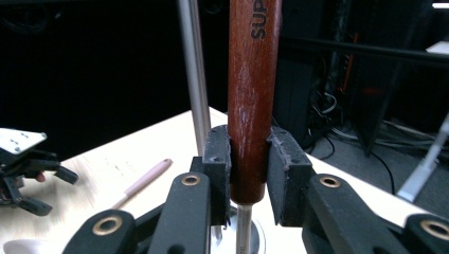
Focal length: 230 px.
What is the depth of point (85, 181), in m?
0.481
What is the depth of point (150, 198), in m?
0.431
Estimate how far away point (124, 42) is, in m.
1.061
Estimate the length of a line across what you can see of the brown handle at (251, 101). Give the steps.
Real size ≈ 1.7 cm
Edge pixels: (228, 101), (272, 102)
Size in the image = sqrt((272 - 228)^2 + (102 - 101)^2) = 44 px
